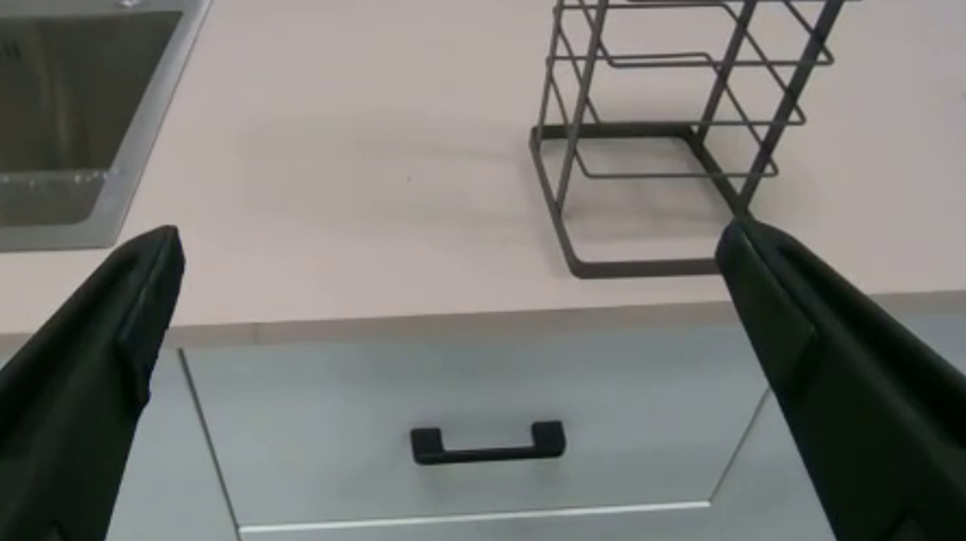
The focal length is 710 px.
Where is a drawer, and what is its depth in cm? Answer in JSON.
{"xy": [312, 407], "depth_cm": 41.3}
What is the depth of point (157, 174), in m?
0.483
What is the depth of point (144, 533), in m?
0.489
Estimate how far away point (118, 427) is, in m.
0.099
